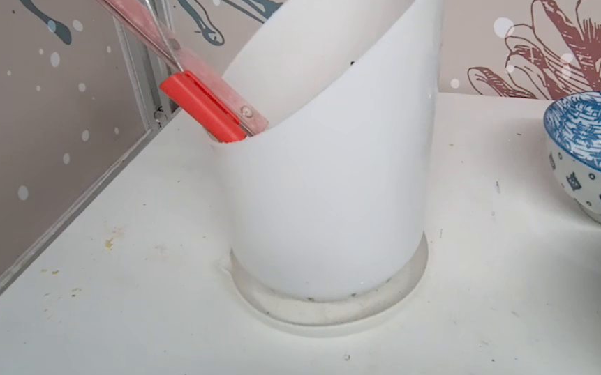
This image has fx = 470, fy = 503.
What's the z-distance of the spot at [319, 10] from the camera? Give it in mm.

roughly 255 mm

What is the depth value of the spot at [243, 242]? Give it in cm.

roughly 23.1 cm

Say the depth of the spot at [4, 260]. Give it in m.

roughly 0.386 m

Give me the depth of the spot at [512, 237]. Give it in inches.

roughly 11.3 in

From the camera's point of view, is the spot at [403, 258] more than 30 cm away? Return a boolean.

false

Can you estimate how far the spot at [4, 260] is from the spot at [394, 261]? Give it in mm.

roughly 308 mm

